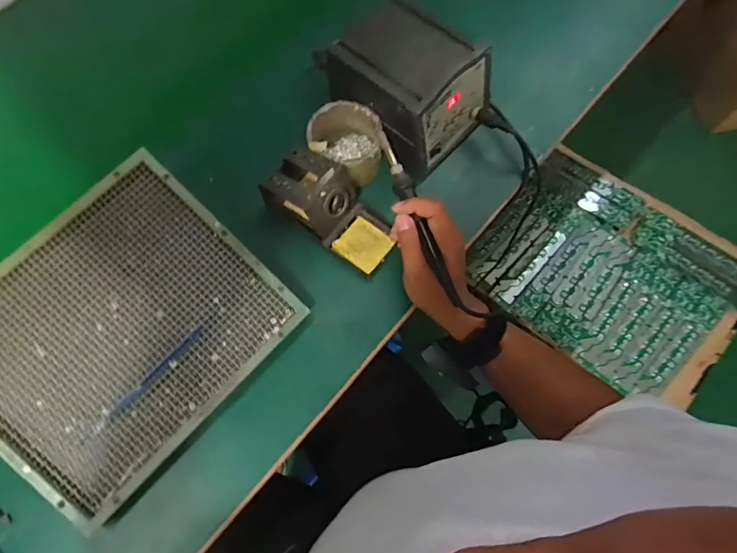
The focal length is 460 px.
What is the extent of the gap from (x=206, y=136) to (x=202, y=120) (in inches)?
1.07

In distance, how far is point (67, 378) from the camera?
1.447 feet

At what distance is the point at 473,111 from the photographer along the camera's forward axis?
567 mm

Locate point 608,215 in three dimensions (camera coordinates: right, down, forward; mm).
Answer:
(519, -132, 1007)

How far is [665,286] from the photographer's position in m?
0.96

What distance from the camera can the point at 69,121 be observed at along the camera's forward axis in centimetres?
75.7

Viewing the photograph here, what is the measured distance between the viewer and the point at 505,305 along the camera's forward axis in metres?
0.96

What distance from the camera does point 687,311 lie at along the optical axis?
94.8 cm

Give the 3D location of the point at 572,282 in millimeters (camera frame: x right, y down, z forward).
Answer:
(428, 13, 975)

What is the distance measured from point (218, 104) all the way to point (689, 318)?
998 millimetres

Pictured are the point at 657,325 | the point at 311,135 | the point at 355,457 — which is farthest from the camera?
the point at 657,325

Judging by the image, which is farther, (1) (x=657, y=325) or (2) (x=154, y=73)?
(1) (x=657, y=325)

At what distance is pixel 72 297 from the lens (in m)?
0.45

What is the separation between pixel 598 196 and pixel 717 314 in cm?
33.2

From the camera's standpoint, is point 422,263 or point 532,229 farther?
point 532,229

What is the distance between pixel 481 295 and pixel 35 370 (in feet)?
2.58

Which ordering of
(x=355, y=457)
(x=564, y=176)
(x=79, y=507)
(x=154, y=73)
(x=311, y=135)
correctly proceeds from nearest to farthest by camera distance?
(x=79, y=507), (x=311, y=135), (x=355, y=457), (x=154, y=73), (x=564, y=176)

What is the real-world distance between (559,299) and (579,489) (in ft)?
2.40

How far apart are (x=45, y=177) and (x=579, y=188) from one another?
1059mm

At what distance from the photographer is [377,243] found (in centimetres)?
54.1

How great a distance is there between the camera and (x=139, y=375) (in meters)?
0.46

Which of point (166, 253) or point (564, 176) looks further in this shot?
point (564, 176)

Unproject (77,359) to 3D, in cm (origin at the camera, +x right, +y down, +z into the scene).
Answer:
(-29.2, 8.3, 44.6)
